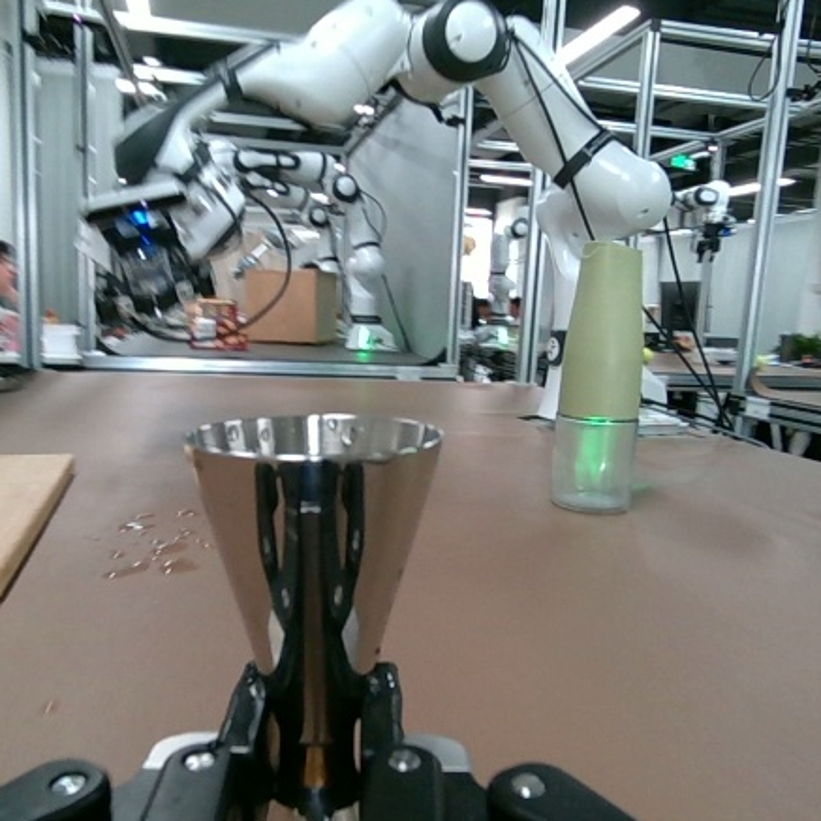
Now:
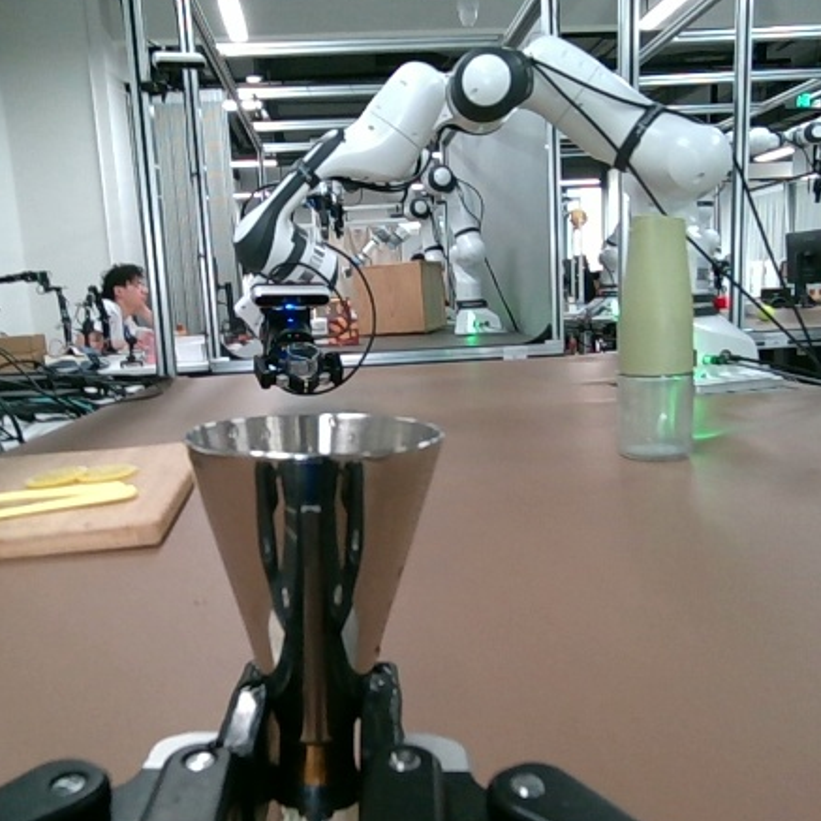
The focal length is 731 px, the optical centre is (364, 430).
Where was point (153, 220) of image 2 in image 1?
[27, 193]
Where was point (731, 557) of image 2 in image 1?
[725, 653]
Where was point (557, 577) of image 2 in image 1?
[530, 679]
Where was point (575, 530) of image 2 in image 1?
[532, 605]
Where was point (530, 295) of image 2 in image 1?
[426, 316]
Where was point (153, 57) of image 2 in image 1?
[42, 6]
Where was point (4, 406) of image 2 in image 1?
out of view
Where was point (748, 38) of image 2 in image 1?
[650, 92]
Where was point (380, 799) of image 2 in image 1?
on the gripper
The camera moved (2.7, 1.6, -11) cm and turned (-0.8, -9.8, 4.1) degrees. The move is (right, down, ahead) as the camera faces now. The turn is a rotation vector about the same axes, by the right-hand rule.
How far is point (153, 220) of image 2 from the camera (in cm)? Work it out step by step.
Match in image 1: (27, 193)
Lens distortion: small
Corrected for the turn = (27, 193) rotated by (0.8, 9.8, -4.1) degrees = (153, 216)
Disparity in y = 216 - 220 = -4 px, too small to triangulate
Depth by eye: about 178.6 cm
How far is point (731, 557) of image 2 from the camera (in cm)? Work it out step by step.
Match in image 1: (725, 653)
Lens distortion: small
Corrected for the turn = (725, 653) rotated by (0.8, 9.8, -4.1) degrees = (912, 632)
Disparity in x = 912 - 731 = 181 px
Pixels from centre = 912 - 364 = 548 px
Depth = (focal length * move right - pixels from centre * move ahead) / disparity = (731 * 2.7 - 548 * (-11)) / 181 = (1973.7 - (-6028)) / 181 = 8001.7 / 181 = 44.2 cm
